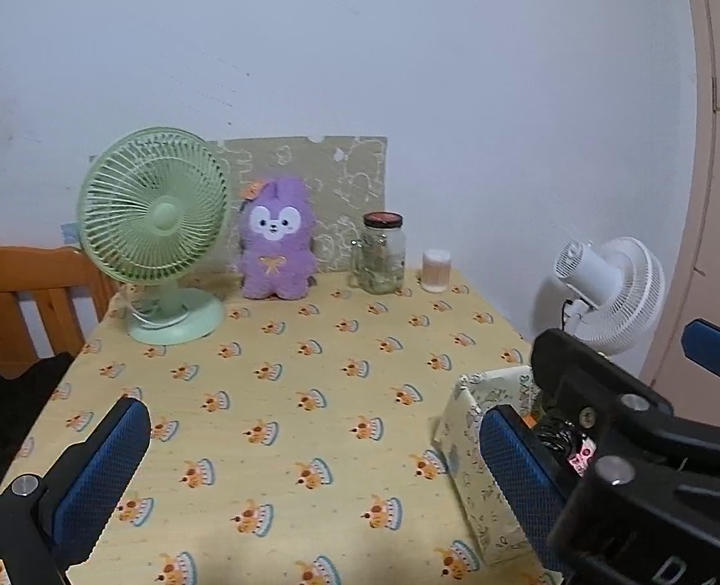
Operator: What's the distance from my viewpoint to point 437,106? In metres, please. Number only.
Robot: 0.734
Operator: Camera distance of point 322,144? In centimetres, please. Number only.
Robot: 72.1
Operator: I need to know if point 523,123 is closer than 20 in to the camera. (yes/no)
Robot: no
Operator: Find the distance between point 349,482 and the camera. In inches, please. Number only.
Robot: 14.1
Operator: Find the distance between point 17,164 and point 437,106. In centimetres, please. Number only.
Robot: 88.8
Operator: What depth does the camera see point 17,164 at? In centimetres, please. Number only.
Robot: 56.6
